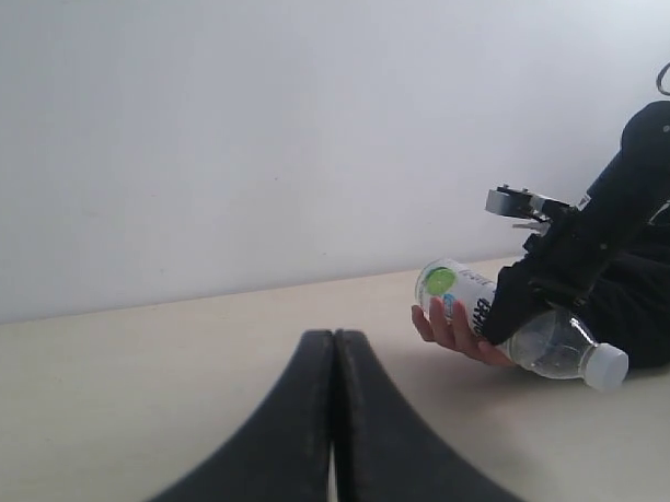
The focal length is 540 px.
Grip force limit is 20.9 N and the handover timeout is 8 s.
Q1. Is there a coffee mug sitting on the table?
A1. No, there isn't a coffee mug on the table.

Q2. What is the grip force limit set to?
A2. 20.9 N

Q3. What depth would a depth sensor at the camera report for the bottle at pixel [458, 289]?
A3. Roughly 51.3 cm.

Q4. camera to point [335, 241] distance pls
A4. I'd estimate 81.6 cm.

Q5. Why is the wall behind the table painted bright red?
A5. The wall isn't red; it's a plain pale grey or white.

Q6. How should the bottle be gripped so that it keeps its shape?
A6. Hold it gently around the middle, since squeezing too hard could dent it.

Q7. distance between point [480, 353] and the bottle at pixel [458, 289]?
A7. Looks like 6.2 cm.

